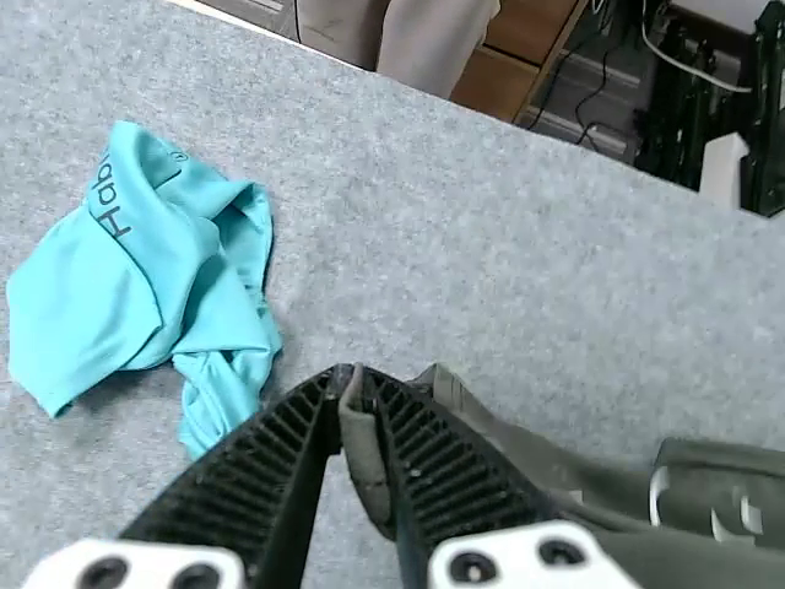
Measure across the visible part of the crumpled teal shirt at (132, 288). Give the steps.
Physical size: about 17.2 cm
Opposite edges: (39, 242), (274, 359)
Apparent size = sqrt((274 - 39)^2 + (359 - 242)^2) = 263 px
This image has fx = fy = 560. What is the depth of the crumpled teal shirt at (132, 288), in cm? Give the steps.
Distance = focal length * physical size / apparent size = 560 * 17.2 / 263 = 36.6 cm
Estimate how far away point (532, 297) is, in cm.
40.4
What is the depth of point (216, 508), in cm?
8.6
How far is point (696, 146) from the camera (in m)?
1.143
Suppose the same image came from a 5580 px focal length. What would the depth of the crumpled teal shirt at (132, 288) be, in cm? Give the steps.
Distance = focal length * physical size / apparent size = 5580 * 17.2 / 263 = 364.9 cm
